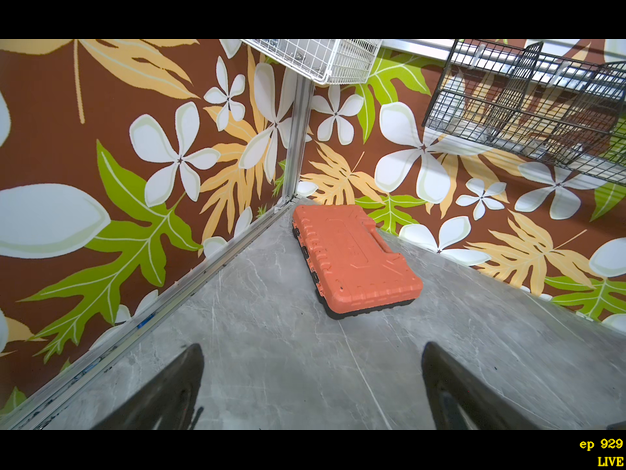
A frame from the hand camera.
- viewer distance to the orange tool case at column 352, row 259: 41.9 centimeters
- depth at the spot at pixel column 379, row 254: 44.4 centimeters
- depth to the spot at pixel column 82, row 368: 29.8 centimeters
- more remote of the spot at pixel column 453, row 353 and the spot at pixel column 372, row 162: the spot at pixel column 372, row 162
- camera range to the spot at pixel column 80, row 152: 21.7 centimeters
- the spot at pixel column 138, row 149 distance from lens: 26.7 centimeters
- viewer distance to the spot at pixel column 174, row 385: 7.5 centimeters
